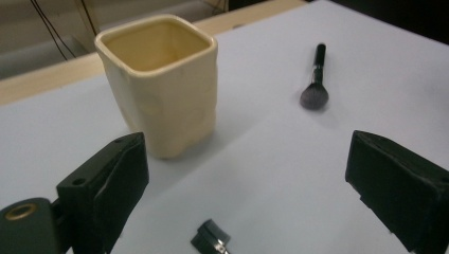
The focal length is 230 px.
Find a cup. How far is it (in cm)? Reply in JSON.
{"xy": [158, 53], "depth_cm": 23.5}
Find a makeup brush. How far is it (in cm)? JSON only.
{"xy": [313, 98], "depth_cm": 29.0}
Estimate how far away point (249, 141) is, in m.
0.26
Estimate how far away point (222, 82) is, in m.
0.33
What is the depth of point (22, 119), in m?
0.27
